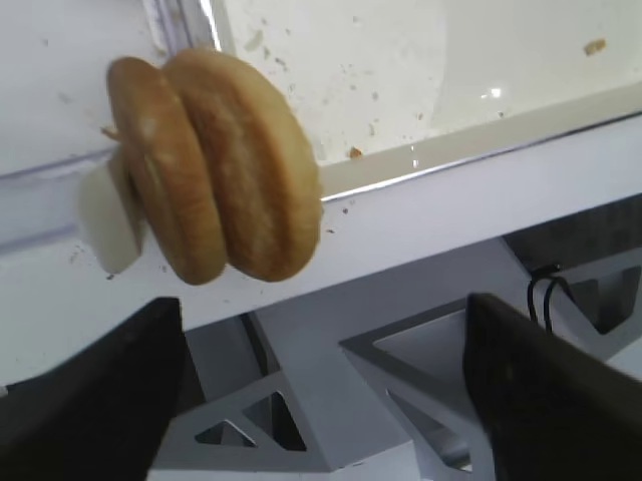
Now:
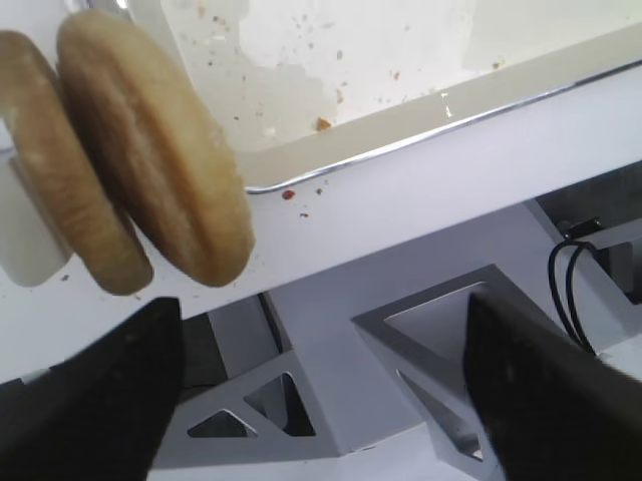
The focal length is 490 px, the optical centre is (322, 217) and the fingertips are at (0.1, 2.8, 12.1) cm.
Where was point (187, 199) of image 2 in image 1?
[277, 200]
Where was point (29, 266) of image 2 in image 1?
[115, 255]
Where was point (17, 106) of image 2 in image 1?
[155, 117]
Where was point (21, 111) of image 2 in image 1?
[158, 121]
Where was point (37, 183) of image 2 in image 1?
[165, 178]
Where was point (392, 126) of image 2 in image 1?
[416, 158]
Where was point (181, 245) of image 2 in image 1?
[254, 241]
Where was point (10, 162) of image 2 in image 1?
[108, 165]
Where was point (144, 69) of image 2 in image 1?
[261, 97]
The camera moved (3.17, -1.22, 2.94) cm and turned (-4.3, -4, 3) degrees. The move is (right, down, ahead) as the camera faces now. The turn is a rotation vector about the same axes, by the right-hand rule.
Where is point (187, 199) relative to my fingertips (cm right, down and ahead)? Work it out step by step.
Match in image 1: (277, 200)
Lens distortion: small
With the camera's turn undone = (277, 200) rotated by (4.3, 4, -3) degrees = (309, 165)
Shift in x = 309 - 187 = 122 px
Pixels from centre = 309 - 322 = -13 px
Depth = (focal length * move right - pixels from centre * move ahead) / shift = (490 * 3.17 - (-13) * 2.94) / 122 = (1553.3 - (-38.22)) / 122 = 1591.52 / 122 = 13.0 cm
Right of the camera = (x - centre x) * depth / focal length = (187 - 322) * 13.0 / 490 = -3.6 cm
Down from the camera = (y - centre y) * depth / focal length = (199 - 217) * 13.0 / 490 = -0.5 cm
Offset = (right, down, depth) - fingertips = (-3.6, -0.5, 13.0) - (0.1, 2.8, 12.1) = (-3.7, -3.3, 0.9) cm
Would closing now pinch that exact spot? no
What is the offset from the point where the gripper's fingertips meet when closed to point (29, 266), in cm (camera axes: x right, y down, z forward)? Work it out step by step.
Match in image 1: (115, 255)
Lens distortion: small
With the camera's turn undone = (115, 255) rotated by (4.3, 4, -3) degrees = (156, 227)
Shift in x = 156 - 29 = 127 px
Pixels from centre = 156 - 322 = -166 px
Depth = (focal length * move right - pixels from centre * move ahead) / shift = (490 * 3.17 - (-166) * 2.94) / 127 = (1553.3 - (-488.04)) / 127 = 2041.34 / 127 = 16.1 cm
Right of the camera = (x - centre x) * depth / focal length = (29 - 322) * 16.1 / 490 = -9.6 cm
Down from the camera = (y - centre y) * depth / focal length = (266 - 217) * 16.1 / 490 = 1.6 cm
Offset = (right, down, depth) - fingertips = (-9.6, 1.6, 16.1) - (0.1, 2.8, 12.1) = (-9.7, -1.2, 4.0) cm
Would closing now pinch that exact spot? no
